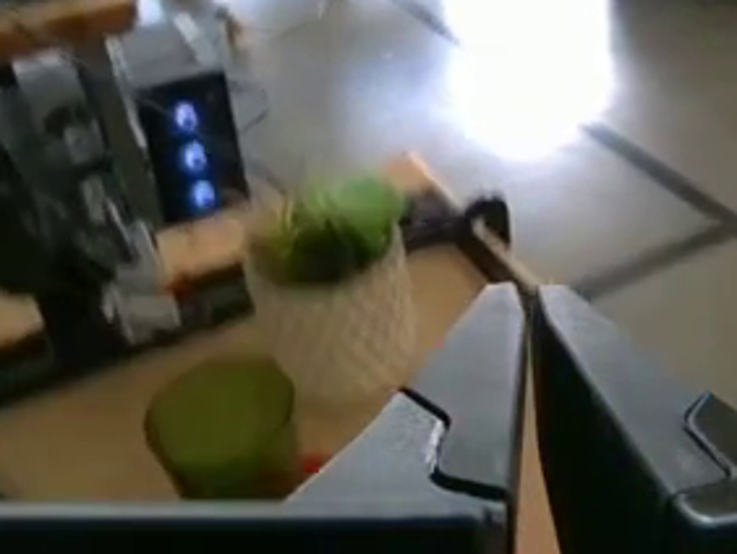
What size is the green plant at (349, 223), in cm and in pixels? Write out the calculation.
Actual size ≈ 13.0 cm
Opposite edges: (257, 269), (402, 197)
Size in pixels = √((402 - 257)² + (269 - 197)²) = 162 px
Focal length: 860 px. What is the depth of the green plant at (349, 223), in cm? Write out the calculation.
Distance = focal length · actual size / size in pixels = 860 · 13.0 / 162 = 69.0 cm
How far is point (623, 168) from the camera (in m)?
2.694
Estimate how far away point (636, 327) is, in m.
2.059
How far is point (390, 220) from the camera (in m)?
0.696
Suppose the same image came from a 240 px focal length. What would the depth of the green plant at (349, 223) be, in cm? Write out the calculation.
Distance = focal length · actual size / size in pixels = 240 · 13.0 / 162 = 19.3 cm
